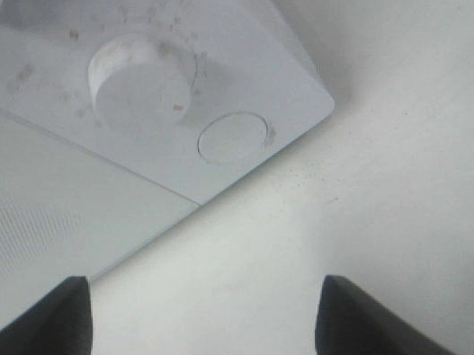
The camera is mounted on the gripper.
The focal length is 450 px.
open gripper how much for the round button? 3.6 cm
